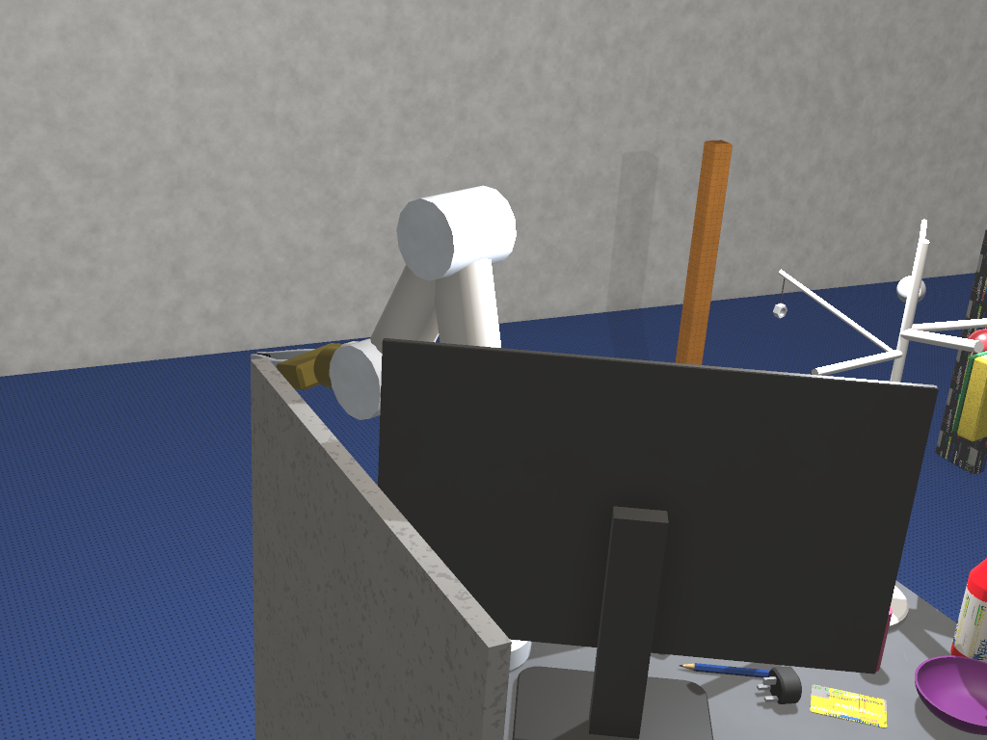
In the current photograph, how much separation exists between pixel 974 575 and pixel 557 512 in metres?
0.573

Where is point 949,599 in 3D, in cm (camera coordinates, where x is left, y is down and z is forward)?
(-110.1, 55.5, 301.9)

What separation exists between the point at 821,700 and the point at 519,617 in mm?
394

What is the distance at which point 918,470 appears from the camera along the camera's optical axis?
124.6 cm

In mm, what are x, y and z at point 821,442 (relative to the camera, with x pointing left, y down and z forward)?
(-326, 72, 1242)

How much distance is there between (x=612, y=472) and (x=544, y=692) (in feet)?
1.028

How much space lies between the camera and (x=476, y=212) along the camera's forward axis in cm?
133.8

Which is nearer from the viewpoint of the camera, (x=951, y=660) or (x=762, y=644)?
(x=762, y=644)

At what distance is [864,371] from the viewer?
171.09 inches

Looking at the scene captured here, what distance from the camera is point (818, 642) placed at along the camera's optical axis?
133.1cm

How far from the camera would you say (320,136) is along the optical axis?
3.989 metres

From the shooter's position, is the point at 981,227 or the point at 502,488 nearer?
the point at 502,488

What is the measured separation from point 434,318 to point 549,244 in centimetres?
315.2

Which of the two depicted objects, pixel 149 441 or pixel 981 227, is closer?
pixel 149 441

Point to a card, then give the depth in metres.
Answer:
(848,706), 1.454 metres

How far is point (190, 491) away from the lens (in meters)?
3.264

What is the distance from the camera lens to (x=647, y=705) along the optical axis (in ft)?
4.650

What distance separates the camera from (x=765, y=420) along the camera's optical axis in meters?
1.236
